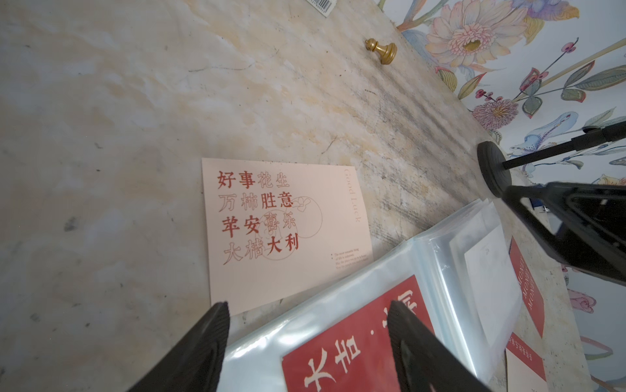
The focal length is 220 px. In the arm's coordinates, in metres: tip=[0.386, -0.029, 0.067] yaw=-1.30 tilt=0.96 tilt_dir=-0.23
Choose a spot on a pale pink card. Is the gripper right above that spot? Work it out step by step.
Pale pink card: at (288, 229)
Where the gripper would land: (259, 302)
Offset right in the picture ≈ 0.018 m
Offset up in the picture ≈ 0.045 m
Picture right, in the arm's axes = (cos(yaw), sin(yaw)) = (cos(-1.30), sin(-1.30)) = (0.267, -0.964)
Picture up, in the arm's axes = (-sin(yaw), cos(yaw)) = (0.964, 0.267)
Move = offset right · picture right + offset up · picture up = 0.018 · (0.267, -0.964) + 0.045 · (0.964, 0.267) = (0.048, -0.005) m
Target = tip + move = (0.386, -0.029) + (0.048, -0.005) = (0.434, -0.034) m
Length of the move = √(0.048² + (-0.005)²) = 0.048 m
Lined up (within 0.02 m)? 0.048 ≥ 0.02, so no
